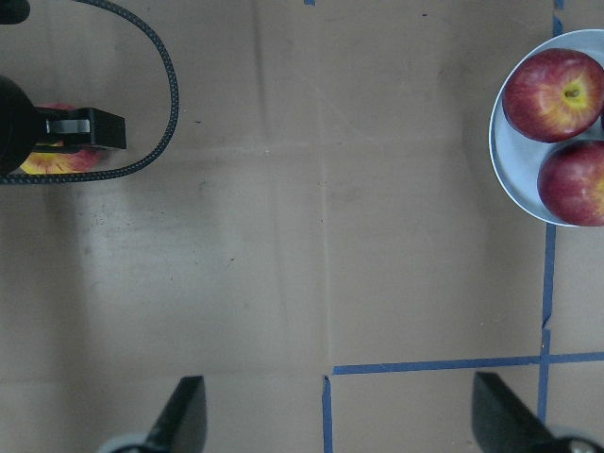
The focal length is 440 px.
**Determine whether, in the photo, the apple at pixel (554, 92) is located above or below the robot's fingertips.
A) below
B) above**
B

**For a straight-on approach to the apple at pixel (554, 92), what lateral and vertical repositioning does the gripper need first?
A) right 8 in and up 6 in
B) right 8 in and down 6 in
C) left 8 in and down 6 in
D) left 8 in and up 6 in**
A

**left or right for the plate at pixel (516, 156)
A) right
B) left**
A

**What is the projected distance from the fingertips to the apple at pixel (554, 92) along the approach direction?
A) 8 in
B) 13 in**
A

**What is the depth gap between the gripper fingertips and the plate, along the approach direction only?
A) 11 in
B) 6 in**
A

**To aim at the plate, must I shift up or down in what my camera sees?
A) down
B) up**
B

